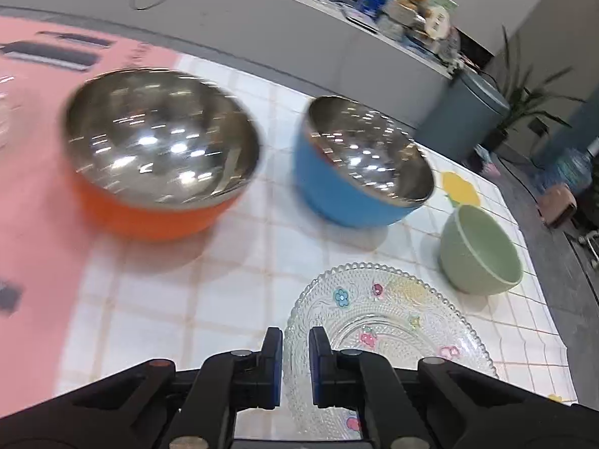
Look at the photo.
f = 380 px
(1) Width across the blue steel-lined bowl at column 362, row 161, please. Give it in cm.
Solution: ~12.2 cm
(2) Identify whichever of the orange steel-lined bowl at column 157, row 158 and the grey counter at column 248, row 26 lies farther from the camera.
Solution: the grey counter
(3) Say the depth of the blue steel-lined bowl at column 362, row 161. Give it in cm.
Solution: ~33.8 cm
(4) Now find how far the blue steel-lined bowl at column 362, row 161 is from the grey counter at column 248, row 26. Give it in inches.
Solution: ~46.5 in
